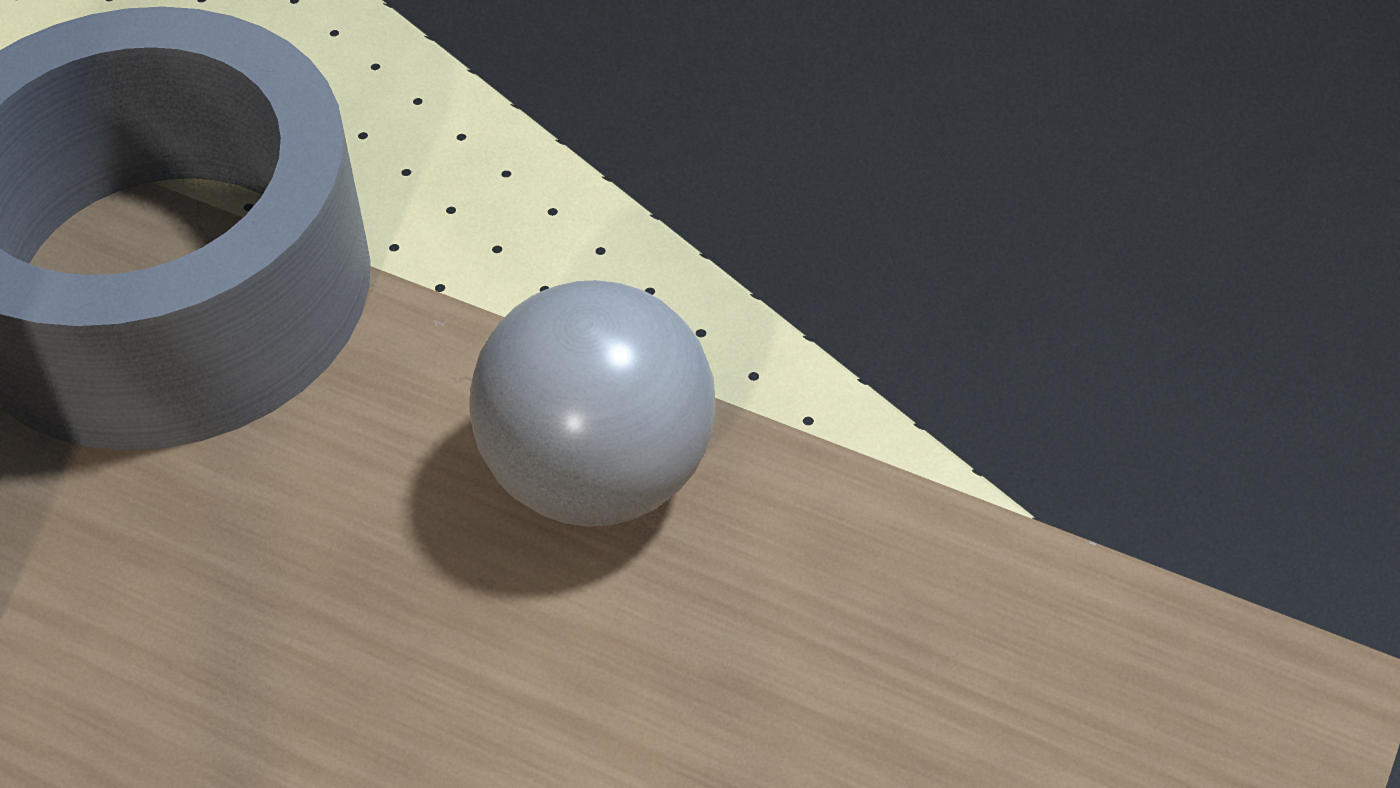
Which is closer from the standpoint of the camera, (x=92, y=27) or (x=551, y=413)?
(x=551, y=413)

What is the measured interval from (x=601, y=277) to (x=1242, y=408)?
3.894 feet

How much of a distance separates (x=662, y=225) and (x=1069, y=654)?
16.2 centimetres

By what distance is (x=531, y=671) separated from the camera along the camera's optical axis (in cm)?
46.6

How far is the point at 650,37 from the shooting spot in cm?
189.9

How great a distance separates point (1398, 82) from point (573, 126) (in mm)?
742

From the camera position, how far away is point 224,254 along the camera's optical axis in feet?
1.571

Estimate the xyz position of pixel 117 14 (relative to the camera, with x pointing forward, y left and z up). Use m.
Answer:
(0.529, 0.150, 0.097)

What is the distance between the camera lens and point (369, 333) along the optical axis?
0.526 meters

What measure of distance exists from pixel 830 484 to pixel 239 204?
0.594ft

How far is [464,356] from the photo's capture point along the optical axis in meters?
0.521

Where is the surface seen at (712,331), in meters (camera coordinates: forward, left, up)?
(0.526, -0.003, 0.016)

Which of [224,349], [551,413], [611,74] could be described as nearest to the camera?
[551,413]

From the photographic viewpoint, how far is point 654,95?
1853 mm

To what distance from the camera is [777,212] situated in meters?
1.765

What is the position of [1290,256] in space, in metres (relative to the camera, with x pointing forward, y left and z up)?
(1.729, -0.495, 0.115)

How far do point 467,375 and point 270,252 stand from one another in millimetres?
63

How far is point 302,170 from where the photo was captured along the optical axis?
1.624ft

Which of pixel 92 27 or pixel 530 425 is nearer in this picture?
pixel 530 425

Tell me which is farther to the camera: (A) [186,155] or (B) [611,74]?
(B) [611,74]

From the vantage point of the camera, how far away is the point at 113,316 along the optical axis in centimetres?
46.8

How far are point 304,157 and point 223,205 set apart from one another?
0.065 metres

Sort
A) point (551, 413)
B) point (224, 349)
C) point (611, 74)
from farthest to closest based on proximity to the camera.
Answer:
point (611, 74) > point (224, 349) > point (551, 413)
